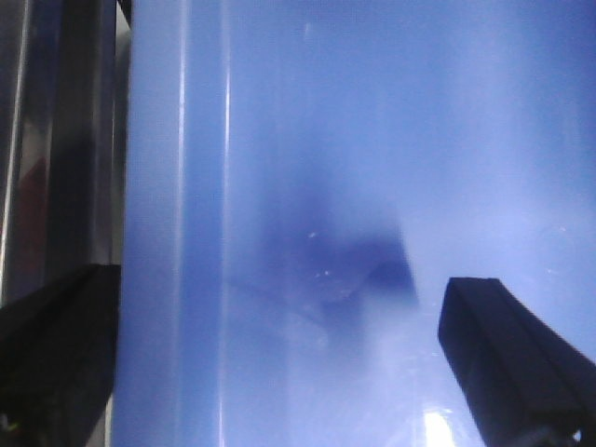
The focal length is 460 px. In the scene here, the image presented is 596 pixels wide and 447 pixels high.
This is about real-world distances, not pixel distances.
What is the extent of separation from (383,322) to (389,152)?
6.0 cm

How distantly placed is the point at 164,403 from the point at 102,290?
2.8 cm

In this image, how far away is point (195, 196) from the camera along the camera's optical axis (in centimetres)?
12.5

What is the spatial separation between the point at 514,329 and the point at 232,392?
0.298 ft

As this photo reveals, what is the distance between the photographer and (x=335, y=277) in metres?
0.155

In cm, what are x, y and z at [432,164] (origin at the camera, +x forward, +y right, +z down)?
(16.4, 5.2, -1.4)

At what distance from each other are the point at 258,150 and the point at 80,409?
10.4 cm

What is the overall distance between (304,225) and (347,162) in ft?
0.092

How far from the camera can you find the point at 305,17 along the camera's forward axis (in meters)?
0.182

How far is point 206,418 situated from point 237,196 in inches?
2.82

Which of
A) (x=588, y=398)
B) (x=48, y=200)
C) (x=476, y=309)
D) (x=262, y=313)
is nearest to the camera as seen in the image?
(x=588, y=398)

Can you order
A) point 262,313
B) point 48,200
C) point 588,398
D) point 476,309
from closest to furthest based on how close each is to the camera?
point 588,398 → point 476,309 → point 262,313 → point 48,200

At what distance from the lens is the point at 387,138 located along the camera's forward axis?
0.167 metres

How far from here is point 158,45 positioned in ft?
0.402

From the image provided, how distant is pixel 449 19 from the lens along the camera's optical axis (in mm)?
179

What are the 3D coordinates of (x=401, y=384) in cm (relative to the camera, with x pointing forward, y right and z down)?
(14.7, 3.6, 5.7)

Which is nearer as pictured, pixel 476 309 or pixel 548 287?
pixel 476 309

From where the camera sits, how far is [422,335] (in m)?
0.150

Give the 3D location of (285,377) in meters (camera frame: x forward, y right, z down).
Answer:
(0.147, -0.001, 0.056)

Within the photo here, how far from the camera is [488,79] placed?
0.566ft

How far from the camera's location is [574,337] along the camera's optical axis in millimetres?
149

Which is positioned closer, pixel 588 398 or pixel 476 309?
pixel 588 398

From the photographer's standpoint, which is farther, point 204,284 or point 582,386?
point 204,284
